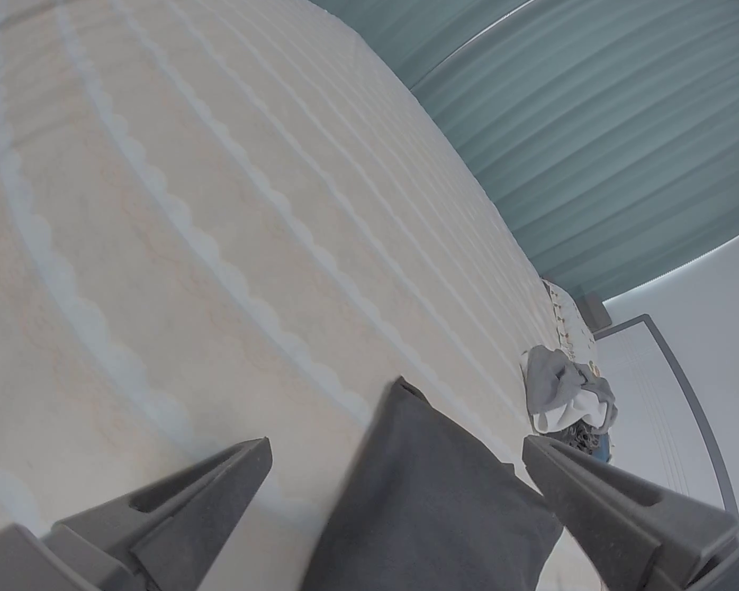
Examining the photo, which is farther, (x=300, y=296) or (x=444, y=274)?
(x=444, y=274)

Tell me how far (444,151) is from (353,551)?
100.7 cm

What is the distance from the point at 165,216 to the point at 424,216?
1.147 ft

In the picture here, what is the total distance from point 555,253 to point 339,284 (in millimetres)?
1664

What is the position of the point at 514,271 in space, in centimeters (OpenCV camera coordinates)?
(44.4, -7.9, 77.5)

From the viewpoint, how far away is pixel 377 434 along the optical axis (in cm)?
16.3

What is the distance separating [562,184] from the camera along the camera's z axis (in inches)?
47.91

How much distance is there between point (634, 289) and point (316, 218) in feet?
6.413

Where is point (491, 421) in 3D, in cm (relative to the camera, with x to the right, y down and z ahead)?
(14.6, 15.3, 29.1)

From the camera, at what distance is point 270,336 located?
15.8 centimetres

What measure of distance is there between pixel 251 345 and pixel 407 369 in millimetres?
133

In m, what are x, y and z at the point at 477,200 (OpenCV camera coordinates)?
(0.366, -0.332, 0.873)

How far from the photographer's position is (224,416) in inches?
4.71

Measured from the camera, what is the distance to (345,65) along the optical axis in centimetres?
53.4

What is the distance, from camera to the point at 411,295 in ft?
0.931

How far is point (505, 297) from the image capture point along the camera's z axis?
55.7 cm

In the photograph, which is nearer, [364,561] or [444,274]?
[364,561]

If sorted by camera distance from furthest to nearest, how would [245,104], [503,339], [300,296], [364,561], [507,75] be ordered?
[507,75]
[503,339]
[245,104]
[300,296]
[364,561]

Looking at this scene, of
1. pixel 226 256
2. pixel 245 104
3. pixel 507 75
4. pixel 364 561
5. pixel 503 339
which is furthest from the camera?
pixel 507 75

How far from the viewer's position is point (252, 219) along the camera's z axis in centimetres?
18.5

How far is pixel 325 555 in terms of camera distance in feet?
0.343

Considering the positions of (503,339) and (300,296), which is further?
(503,339)

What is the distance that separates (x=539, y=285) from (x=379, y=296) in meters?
1.076
